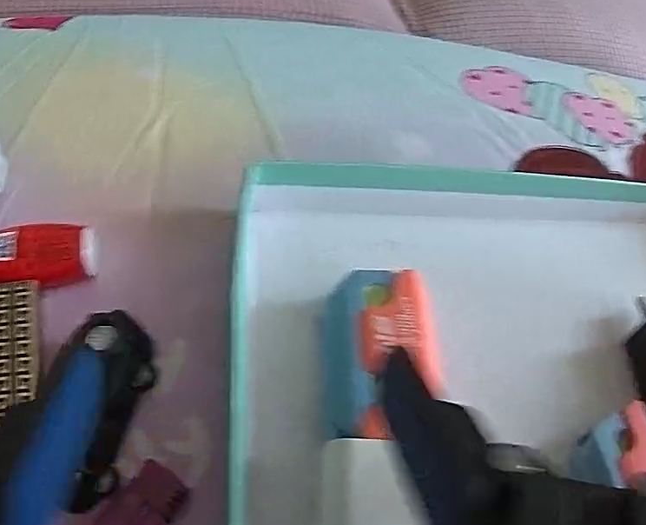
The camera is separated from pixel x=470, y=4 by 45 centimeters.
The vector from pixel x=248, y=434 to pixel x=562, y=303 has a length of 16 centimeters.
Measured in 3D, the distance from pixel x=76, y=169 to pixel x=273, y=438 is 16 centimeters.
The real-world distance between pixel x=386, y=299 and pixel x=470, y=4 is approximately 38 centimeters.
